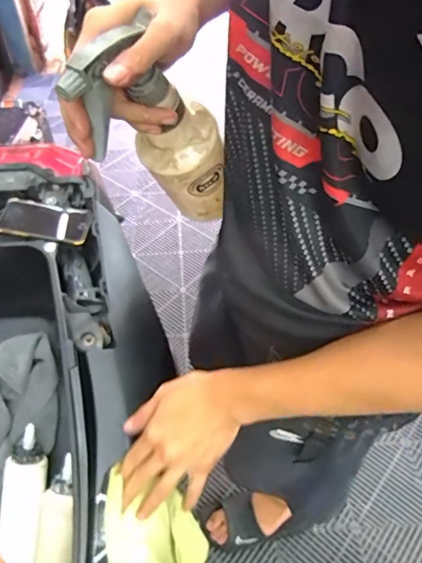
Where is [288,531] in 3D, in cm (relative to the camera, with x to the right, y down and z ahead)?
(18.4, 60.1, 115.7)

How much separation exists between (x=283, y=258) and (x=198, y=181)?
0.126 metres

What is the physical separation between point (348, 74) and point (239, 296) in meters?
0.304

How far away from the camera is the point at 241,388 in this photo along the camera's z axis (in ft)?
1.487

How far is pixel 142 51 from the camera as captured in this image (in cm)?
31.3

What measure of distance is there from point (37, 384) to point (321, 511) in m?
0.464

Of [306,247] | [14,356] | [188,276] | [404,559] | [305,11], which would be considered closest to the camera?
[305,11]

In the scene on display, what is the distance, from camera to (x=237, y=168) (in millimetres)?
435

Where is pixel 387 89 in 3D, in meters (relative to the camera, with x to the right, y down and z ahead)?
(0.093, -0.101, 0.239)

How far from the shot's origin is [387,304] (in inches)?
15.10

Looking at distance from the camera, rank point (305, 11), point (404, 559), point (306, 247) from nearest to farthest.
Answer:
point (305, 11)
point (306, 247)
point (404, 559)

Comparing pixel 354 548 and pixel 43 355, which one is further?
pixel 354 548

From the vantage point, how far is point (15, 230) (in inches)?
26.27

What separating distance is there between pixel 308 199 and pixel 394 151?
4.24 inches

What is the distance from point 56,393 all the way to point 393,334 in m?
0.510

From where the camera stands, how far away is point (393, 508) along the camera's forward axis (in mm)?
1234

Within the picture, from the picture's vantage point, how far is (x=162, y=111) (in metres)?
0.363

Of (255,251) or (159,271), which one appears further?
(159,271)

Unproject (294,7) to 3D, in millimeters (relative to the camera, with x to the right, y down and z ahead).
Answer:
(51, -168, 269)

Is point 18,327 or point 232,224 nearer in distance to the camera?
point 232,224

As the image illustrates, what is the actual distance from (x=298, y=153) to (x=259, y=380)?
0.217 meters

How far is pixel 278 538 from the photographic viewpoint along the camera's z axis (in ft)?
3.789

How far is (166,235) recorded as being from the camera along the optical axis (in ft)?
6.281
